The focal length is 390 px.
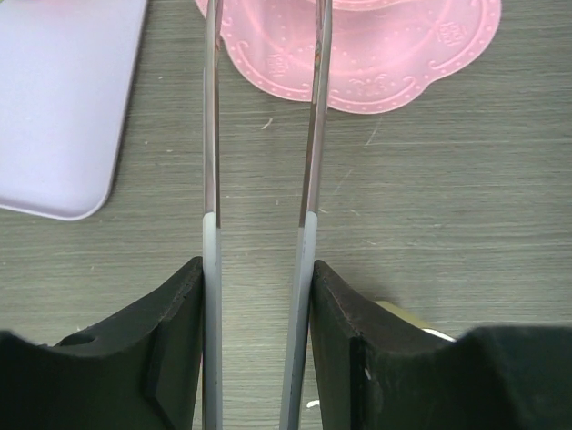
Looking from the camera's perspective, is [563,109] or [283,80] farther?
[563,109]

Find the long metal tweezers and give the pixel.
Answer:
(212, 132)

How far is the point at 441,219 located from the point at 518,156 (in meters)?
0.086

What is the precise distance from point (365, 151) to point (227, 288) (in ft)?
0.550

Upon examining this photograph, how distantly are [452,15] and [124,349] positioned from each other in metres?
0.369

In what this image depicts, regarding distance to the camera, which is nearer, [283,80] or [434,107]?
[283,80]

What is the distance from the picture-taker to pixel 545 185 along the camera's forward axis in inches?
13.77

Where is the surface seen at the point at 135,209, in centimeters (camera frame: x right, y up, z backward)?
(-13.2, 0.4, -33.7)

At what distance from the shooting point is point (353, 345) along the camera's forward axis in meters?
0.078

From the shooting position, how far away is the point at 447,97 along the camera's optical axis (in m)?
0.346

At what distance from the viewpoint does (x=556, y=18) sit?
34.8 cm

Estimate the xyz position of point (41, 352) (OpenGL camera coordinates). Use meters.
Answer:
(-0.027, -0.015, -0.041)

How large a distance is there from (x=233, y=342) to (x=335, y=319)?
26.7 cm

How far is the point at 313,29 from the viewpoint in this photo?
33.4 centimetres

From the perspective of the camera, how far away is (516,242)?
0.349 m

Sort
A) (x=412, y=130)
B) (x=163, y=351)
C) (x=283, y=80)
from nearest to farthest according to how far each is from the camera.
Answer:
1. (x=163, y=351)
2. (x=283, y=80)
3. (x=412, y=130)

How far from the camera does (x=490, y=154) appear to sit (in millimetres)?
348

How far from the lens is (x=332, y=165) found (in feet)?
1.126
